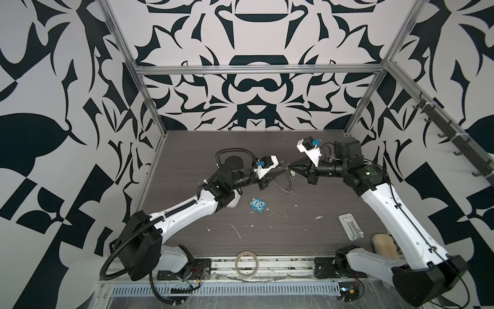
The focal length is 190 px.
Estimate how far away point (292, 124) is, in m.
1.245
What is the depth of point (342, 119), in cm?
120.8
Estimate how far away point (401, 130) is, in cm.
84.6
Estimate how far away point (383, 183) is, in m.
0.482
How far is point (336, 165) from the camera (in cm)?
58.0
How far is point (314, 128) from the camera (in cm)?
126.7
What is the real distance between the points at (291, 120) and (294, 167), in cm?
60.9
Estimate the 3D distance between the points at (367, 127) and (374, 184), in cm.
74.5
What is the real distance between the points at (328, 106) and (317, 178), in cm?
66.9
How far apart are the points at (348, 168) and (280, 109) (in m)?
0.688
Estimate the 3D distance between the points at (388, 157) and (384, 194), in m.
0.576
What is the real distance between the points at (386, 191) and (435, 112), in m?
0.427
